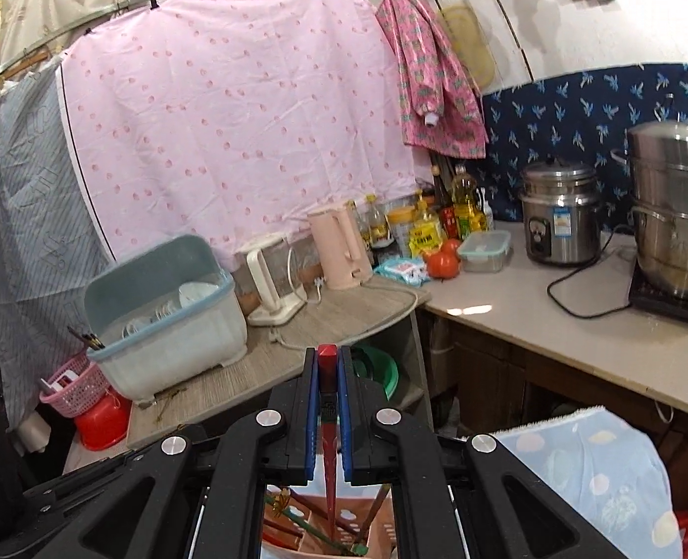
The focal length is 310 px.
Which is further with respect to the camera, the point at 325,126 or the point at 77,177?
the point at 325,126

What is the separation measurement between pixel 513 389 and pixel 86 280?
4.181 feet

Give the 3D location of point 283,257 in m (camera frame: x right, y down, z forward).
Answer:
(-0.168, -0.061, 0.842)

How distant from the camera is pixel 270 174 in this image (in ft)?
2.917

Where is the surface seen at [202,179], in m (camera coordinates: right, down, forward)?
(-0.401, -0.287, 0.777)

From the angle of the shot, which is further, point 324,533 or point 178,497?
point 324,533

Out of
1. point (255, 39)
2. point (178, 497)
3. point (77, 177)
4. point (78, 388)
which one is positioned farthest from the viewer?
point (255, 39)

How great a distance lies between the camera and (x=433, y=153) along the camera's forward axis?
1.080 m

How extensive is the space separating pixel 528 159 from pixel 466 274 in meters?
0.515

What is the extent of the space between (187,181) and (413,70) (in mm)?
835

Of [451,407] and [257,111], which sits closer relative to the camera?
[257,111]

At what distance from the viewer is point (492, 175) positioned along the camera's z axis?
1089 millimetres

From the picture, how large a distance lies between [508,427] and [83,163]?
153.6cm

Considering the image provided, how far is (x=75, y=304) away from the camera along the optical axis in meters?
0.651

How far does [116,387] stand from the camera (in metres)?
0.544

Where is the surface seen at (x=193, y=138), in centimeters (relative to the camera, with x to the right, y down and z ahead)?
(-42.7, -40.7, 74.2)

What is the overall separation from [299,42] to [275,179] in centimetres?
53.4

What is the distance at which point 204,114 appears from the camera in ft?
2.426

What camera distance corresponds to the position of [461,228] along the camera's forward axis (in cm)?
99.2

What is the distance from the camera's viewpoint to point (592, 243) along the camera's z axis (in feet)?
2.036

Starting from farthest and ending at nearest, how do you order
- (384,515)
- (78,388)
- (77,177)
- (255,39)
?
1. (255,39)
2. (77,177)
3. (78,388)
4. (384,515)

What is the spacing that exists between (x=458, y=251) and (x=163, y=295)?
852 millimetres

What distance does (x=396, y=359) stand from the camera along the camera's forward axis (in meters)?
0.949
